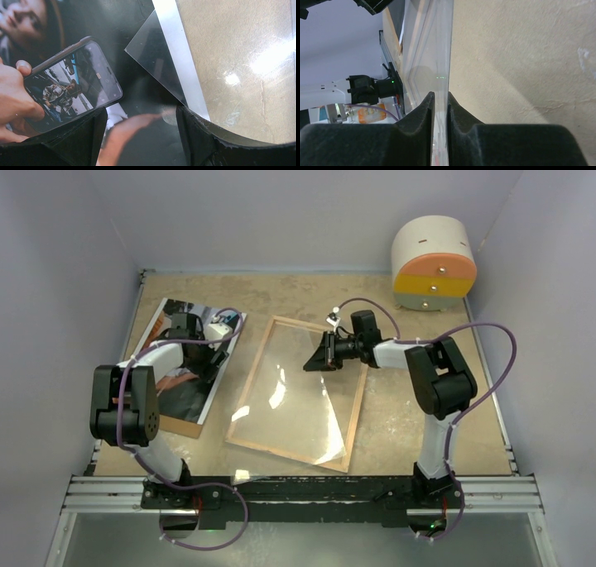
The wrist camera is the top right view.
How far in the gripper's pointing direction does the thin pane located at (429, 40) lie beyond the fingertips? Reply in plain English. It's 14.3 centimeters.
Should the hand be moved left or right to match up with the thin pane located at (429, 40)? Reply in plain English. For the thin pane located at (429, 40), it's left.
